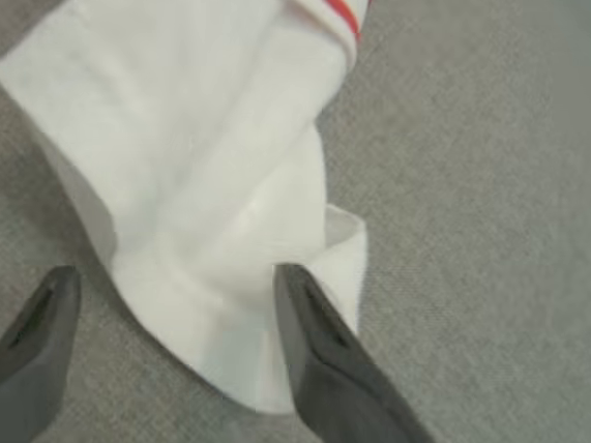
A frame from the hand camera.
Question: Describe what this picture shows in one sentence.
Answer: A crumpled white cloth with a bit of red at its top edge lies on a grey textured surface, with two dark gripper fingers reaching in from the bottom of the view.

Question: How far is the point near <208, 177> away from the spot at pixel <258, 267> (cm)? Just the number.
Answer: 2.5

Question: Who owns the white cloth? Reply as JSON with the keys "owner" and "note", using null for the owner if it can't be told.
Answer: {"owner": null, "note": "The photo doesn't show who owns the white cloth."}

